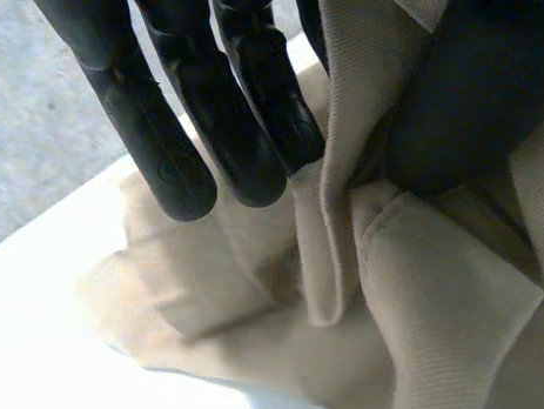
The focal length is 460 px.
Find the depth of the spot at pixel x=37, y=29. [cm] 56.4 cm
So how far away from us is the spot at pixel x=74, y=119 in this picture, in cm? 60.3 cm
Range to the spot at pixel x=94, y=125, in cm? 61.3 cm
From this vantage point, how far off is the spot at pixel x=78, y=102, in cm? 59.9 cm
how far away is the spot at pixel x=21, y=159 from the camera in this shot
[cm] 59.4 cm
